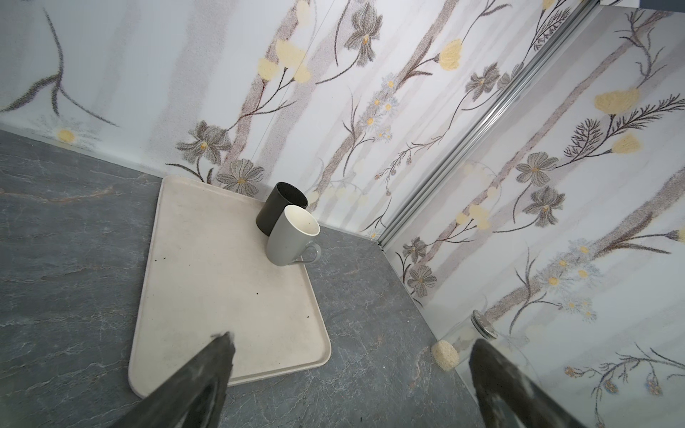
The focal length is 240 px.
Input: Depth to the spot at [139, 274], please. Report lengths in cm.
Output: 31.8
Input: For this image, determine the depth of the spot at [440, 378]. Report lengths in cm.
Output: 56.8
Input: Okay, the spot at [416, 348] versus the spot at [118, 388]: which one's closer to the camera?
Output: spot at [118, 388]
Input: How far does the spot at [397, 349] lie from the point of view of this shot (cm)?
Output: 54.6
